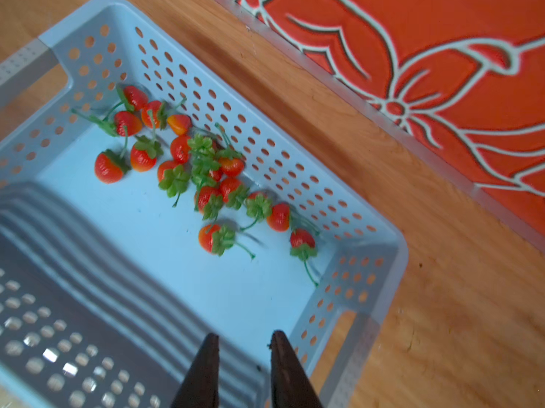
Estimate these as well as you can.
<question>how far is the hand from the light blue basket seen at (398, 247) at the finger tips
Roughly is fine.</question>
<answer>About 16 centimeters</answer>
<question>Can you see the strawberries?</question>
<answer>Yes</answer>
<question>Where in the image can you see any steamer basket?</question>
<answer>Not in the image</answer>
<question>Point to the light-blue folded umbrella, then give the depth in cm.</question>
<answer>No light-blue folded umbrella in this image</answer>
